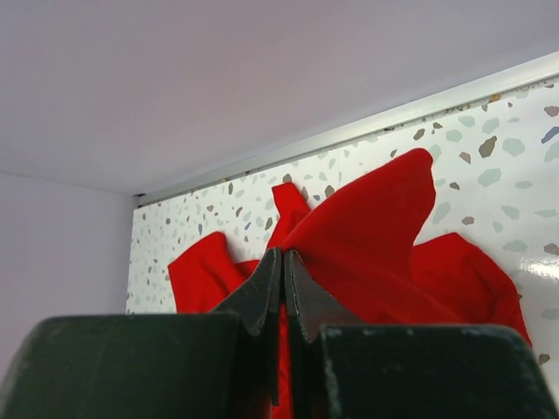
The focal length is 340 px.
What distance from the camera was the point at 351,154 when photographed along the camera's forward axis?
0.410 m

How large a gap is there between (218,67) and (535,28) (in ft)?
0.868

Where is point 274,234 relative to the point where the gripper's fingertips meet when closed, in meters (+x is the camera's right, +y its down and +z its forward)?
(-0.015, 0.009, 0.323)

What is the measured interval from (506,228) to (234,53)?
279mm

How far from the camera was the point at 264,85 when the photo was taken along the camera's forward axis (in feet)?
1.158

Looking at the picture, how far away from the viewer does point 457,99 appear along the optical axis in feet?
1.092

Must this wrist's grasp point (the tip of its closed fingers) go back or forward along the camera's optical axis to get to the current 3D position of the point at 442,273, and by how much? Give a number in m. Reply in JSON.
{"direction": "forward", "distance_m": 0.165}

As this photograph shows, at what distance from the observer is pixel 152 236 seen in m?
0.738

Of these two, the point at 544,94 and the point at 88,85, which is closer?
the point at 544,94

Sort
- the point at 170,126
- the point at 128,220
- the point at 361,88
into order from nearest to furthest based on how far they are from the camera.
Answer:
the point at 361,88 → the point at 170,126 → the point at 128,220

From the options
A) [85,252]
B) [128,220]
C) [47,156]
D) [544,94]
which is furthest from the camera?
[128,220]

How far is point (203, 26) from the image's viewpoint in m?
0.267

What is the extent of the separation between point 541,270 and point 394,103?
0.707 ft

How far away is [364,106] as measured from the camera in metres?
0.395

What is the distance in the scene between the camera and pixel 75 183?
0.748m

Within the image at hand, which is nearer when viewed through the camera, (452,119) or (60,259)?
(452,119)

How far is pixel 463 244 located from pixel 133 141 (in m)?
0.450

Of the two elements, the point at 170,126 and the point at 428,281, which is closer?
the point at 428,281

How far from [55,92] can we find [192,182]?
0.309 m

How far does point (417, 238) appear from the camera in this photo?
34.2cm

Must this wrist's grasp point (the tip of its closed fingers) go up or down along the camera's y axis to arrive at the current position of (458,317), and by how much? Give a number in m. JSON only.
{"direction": "down", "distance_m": 0.071}

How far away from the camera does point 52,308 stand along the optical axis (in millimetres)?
711

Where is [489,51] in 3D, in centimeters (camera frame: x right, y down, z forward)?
(17.7, -14.2, 29.6)

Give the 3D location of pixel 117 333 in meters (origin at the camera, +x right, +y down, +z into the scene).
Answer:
(-0.016, 0.011, 0.033)

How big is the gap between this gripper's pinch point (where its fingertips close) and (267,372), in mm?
98

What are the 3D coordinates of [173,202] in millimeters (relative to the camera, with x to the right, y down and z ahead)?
(-229, -24, 695)

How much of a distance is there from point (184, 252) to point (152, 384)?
0.625 meters
